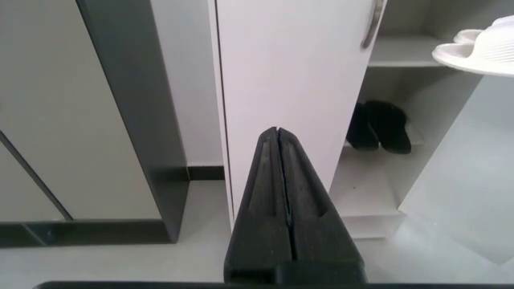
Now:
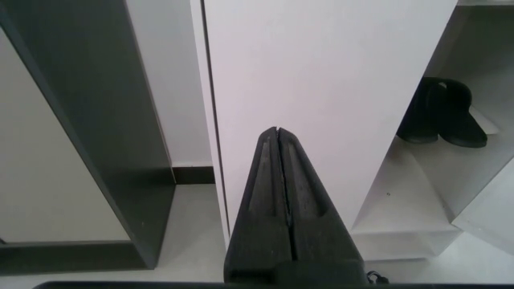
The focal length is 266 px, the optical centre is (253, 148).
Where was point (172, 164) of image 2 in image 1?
[187, 164]
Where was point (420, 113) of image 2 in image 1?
[369, 129]
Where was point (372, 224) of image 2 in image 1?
[340, 209]
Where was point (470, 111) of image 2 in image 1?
[405, 128]
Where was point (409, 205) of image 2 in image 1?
[369, 196]
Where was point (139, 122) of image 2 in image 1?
[167, 132]
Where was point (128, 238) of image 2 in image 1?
[160, 217]
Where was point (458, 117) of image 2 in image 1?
[395, 132]
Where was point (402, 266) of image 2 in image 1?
[366, 244]
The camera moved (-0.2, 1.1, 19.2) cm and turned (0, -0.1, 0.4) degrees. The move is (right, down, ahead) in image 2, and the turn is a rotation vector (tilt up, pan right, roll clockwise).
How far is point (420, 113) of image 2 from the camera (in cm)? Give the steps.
Match in image 1: (369, 129)
Lens distortion: small
Without the rotation = (369, 129) rotated by (0, 0.1, -0.4) degrees = (369, 128)
Parallax in x = 369 - 420 = -51 px
Pixels from centre = 369 - 253 = 116 px
Depth = (focal length · move right - pixels from centre · move ahead) / parallax = (266 · (-0.2) - 116 · 19.2) / (-51) = (-53.2 - 2227.2) / (-51) = -2280.4 / (-51) = 44.7 cm
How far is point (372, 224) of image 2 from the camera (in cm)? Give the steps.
Match in image 1: (340, 209)
Lens distortion: small
Without the rotation = (340, 209) rotated by (0, 0.1, -0.4) degrees = (341, 208)
Parallax in x = 341 - 372 = -31 px
Pixels from centre = 341 - 253 = 88 px
Depth = (focal length · move right - pixels from centre · move ahead) / parallax = (266 · (-0.2) - 88 · 19.2) / (-31) = (-53.2 - 1689.6) / (-31) = -1742.8 / (-31) = 56.2 cm
